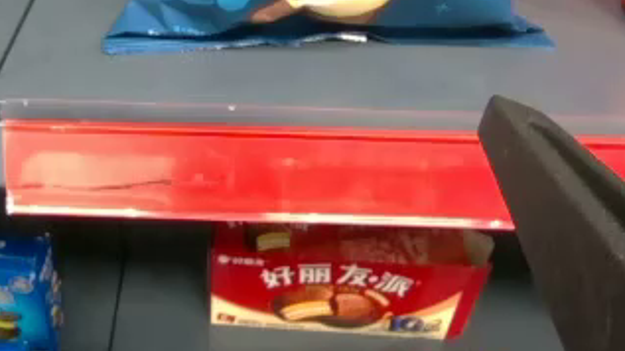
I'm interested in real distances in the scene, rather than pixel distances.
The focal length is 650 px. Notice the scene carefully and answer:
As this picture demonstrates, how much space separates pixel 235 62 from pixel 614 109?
164mm

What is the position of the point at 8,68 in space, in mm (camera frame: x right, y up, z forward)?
(-137, 48, 271)

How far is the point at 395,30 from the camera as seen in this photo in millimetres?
323

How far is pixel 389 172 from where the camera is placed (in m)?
0.282

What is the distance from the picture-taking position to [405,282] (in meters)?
0.650

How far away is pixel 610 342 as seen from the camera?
0.096 meters

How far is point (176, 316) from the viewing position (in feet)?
2.178

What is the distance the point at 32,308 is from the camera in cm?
56.5

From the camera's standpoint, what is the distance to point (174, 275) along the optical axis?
2.285 feet

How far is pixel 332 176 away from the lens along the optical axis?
0.917ft

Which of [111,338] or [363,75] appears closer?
[363,75]

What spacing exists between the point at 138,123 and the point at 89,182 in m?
0.034

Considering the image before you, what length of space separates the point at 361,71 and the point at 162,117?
0.307 feet

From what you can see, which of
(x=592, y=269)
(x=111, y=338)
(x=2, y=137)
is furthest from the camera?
(x=111, y=338)

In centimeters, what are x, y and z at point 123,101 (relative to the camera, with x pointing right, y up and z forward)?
(-7.9, 3.1, 26.2)

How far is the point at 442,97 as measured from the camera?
291 mm

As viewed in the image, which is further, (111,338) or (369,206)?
(111,338)

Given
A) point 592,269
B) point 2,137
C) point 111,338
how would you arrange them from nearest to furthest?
point 592,269 → point 2,137 → point 111,338

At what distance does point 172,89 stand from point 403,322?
47.5 centimetres

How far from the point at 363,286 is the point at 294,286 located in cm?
6.6

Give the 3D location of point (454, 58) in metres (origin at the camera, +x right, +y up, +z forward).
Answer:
(0.065, 0.056, 0.317)

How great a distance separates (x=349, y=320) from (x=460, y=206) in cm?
41.0

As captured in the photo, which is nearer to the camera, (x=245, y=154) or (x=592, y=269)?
(x=592, y=269)
